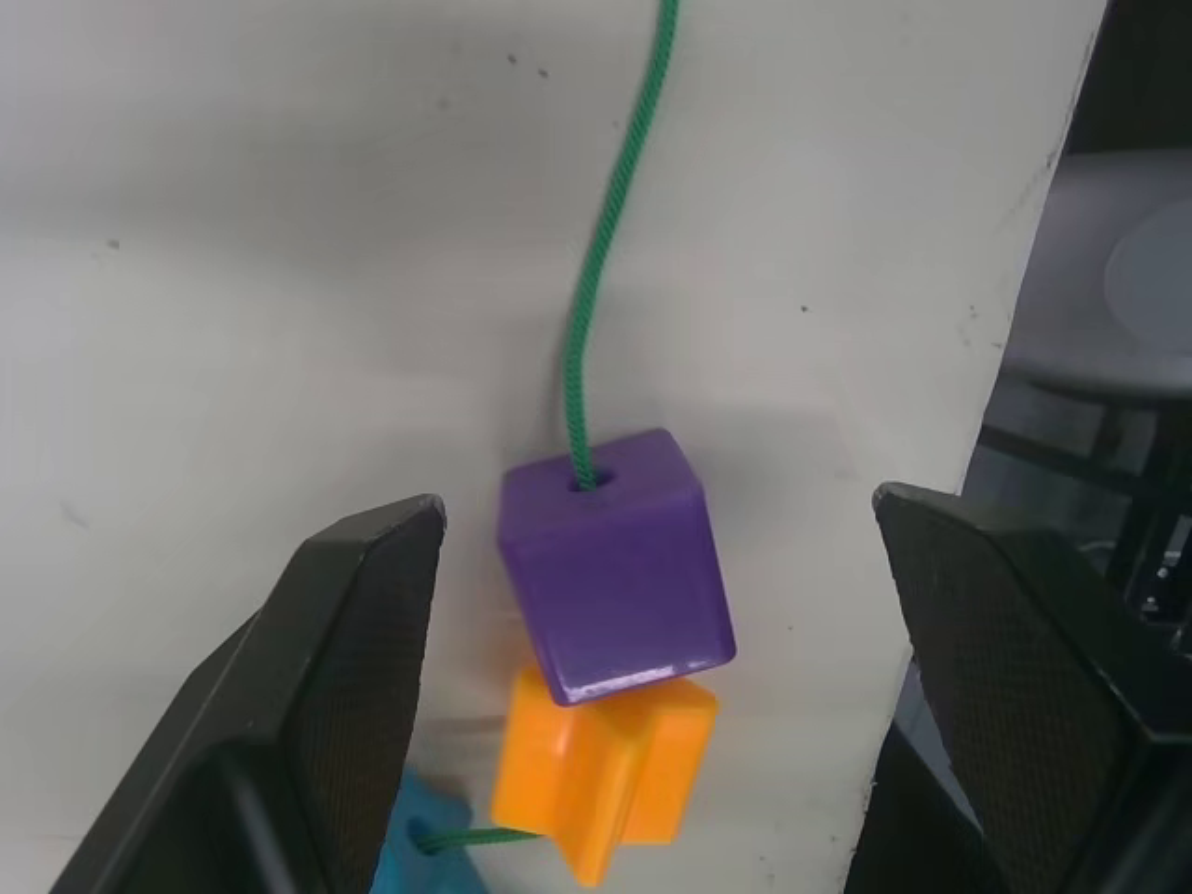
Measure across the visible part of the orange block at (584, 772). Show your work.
Physical size: about 3.3 cm
Opposite edges: (499, 755), (690, 794)
Size in pixels = sqrt((690 - 499)^2 + (794 - 755)^2) = 195 px
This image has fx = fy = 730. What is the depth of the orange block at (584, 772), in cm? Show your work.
Depth = focal length * physical size / size in pixels = 730 * 3.3 / 195 = 12.4 cm
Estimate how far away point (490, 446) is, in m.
0.13
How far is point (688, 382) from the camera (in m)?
0.12
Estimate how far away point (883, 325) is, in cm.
12.5
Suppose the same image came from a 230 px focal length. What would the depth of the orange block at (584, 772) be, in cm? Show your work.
Depth = focal length * physical size / size in pixels = 230 * 3.3 / 195 = 3.9 cm
